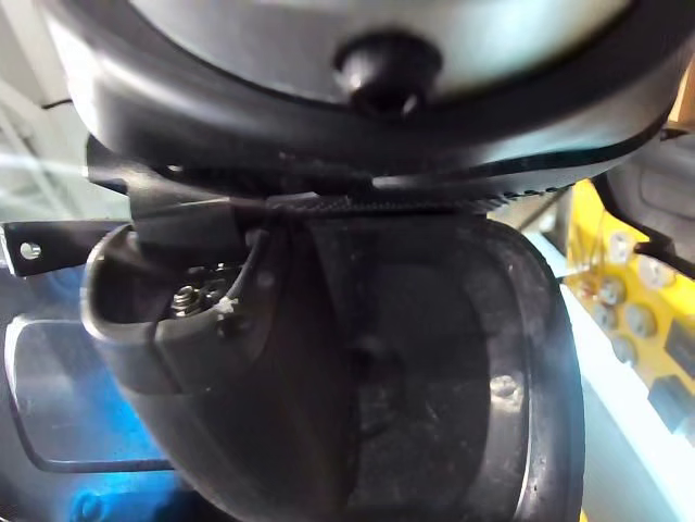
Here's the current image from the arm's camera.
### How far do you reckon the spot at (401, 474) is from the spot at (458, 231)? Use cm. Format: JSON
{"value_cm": 7.3}

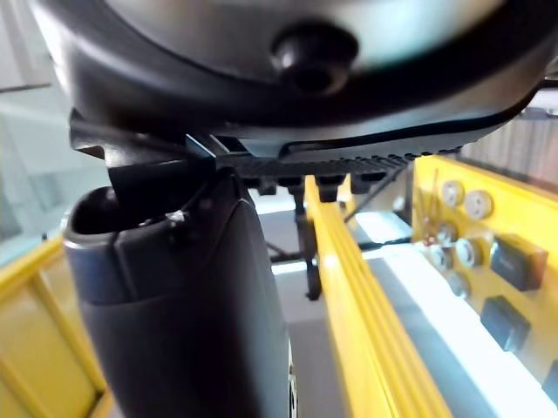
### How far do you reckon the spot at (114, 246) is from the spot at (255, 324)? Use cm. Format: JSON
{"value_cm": 3.9}

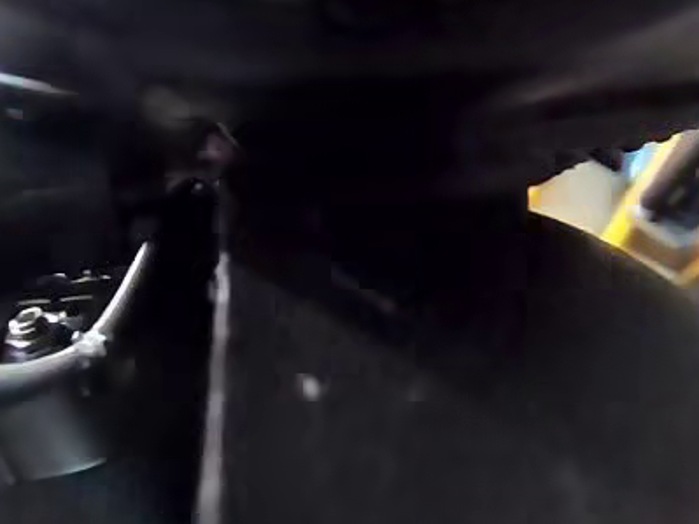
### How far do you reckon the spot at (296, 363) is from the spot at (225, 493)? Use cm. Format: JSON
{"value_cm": 1.6}

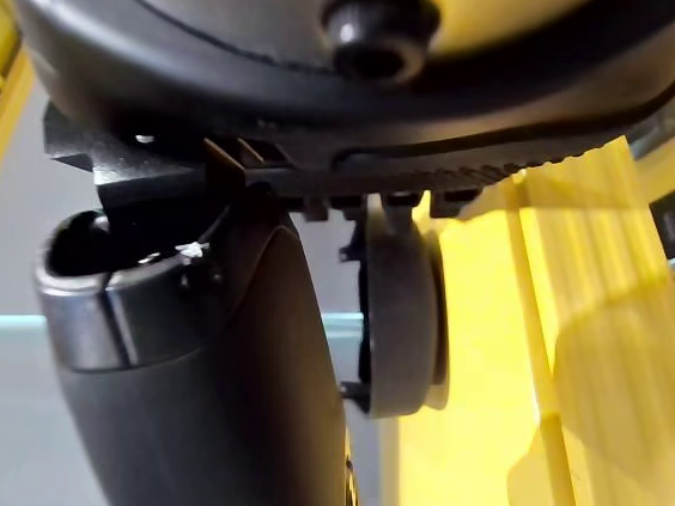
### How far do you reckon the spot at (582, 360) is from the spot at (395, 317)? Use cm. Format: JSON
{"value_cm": 6.1}

